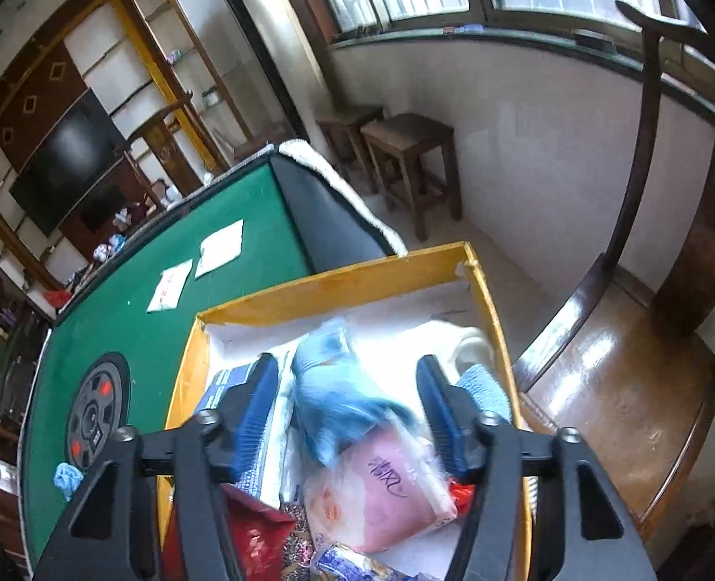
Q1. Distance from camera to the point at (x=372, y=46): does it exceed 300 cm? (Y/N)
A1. N

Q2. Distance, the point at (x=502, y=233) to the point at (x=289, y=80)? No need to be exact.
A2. 162 cm

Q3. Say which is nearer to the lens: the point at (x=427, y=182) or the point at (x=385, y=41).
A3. The point at (x=385, y=41)

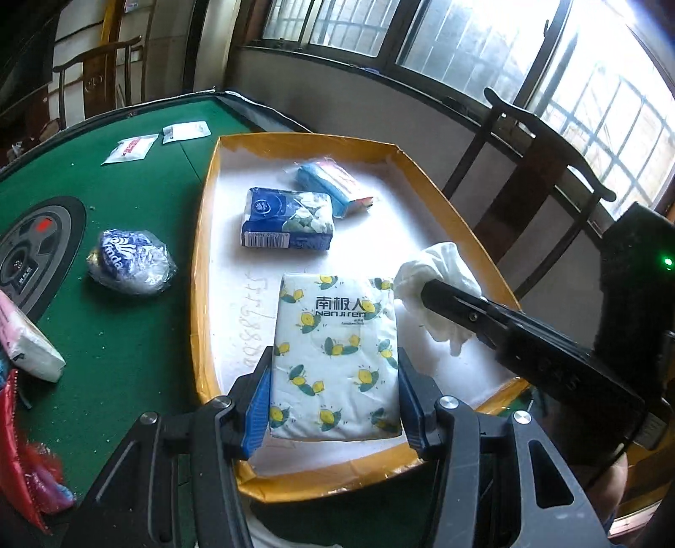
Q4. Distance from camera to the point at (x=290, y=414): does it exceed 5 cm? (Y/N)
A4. Y

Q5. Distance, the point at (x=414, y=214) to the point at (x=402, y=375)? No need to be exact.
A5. 23 cm

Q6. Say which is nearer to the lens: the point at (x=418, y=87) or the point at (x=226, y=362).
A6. The point at (x=226, y=362)

